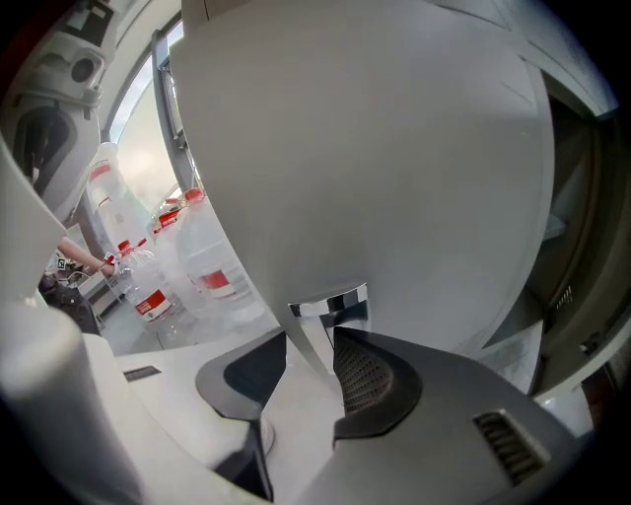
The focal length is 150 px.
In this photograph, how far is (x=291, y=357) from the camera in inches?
13.81

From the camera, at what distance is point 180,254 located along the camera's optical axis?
0.380 metres

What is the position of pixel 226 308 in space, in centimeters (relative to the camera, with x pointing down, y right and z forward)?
(20.4, -32.4, 47.6)

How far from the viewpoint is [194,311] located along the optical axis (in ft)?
1.741

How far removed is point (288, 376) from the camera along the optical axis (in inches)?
12.20

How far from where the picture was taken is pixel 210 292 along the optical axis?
1.455 feet

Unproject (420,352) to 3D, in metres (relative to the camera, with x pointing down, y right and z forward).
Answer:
(0.047, 0.049, 0.053)

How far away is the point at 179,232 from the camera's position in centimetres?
37.0

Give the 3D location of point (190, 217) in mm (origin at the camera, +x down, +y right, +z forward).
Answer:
(-108, -387, 377)

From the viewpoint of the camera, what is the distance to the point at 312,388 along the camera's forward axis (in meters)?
0.276

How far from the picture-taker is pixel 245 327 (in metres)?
0.497

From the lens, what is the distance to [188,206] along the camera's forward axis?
15.48 inches
